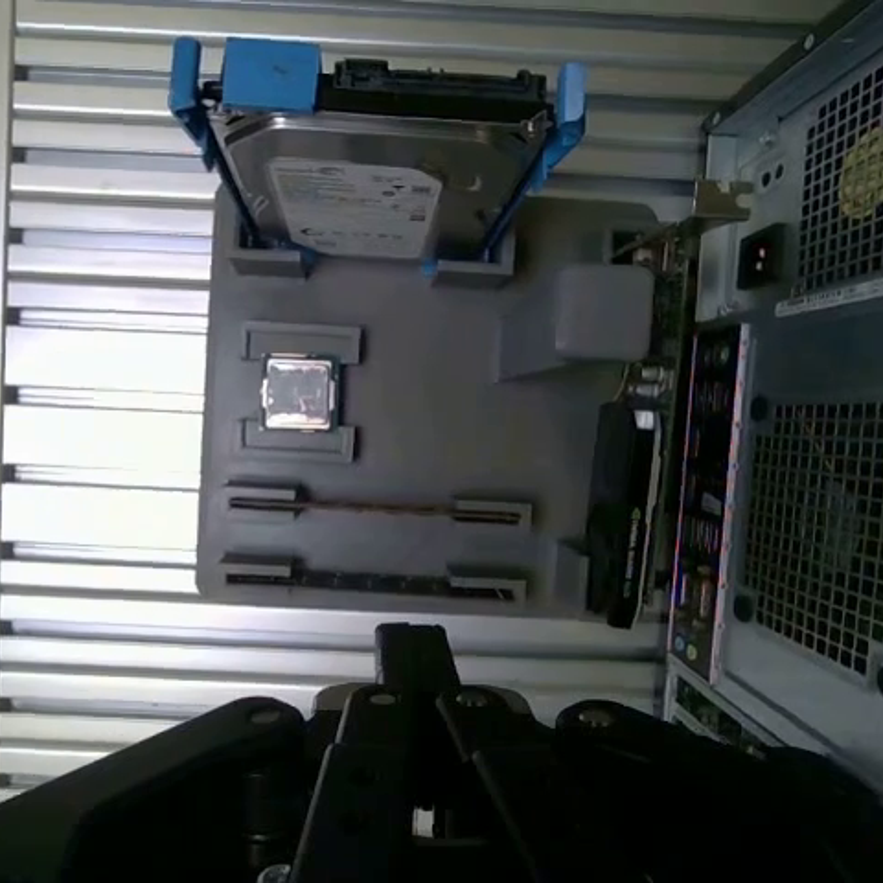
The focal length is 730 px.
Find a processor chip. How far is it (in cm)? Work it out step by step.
Location: (298, 387)
Endpoints: (298, 355), (298, 429)
Span in pixels = 429 - 355 = 74 px
Physical span ≈ 3.4 cm
Depth = focal length * physical span / span in pixels = 730 * 3.4 / 74 = 33.5 cm
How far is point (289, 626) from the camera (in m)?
0.368
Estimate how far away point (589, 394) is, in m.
0.355
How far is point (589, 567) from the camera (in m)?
0.322
